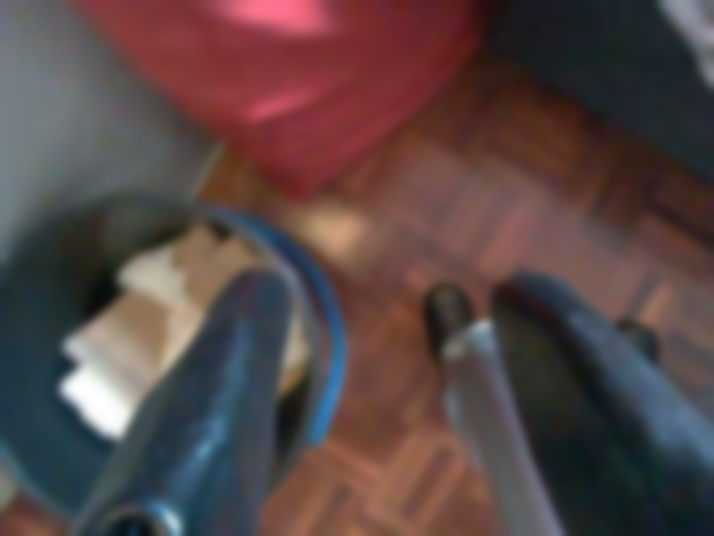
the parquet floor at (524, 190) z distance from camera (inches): 25
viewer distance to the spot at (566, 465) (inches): 3
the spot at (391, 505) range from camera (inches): 26
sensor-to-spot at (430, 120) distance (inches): 25
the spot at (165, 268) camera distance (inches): 20
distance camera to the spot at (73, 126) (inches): 14
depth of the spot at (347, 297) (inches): 25
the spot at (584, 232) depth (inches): 25
